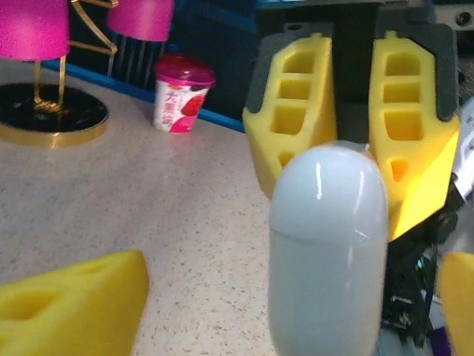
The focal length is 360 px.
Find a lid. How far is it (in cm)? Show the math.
Position in the image: (176, 66)
Edge pixels: (156, 62), (213, 74)
Apparent size = sqrt((213 - 156)^2 + (74 - 62)^2) = 58 px
Physical size: about 8.7 cm
Distance = focal length * physical size / apparent size = 360 * 8.7 / 58 = 54.0 cm
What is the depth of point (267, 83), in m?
0.124
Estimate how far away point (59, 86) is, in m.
0.512
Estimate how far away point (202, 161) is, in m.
0.550
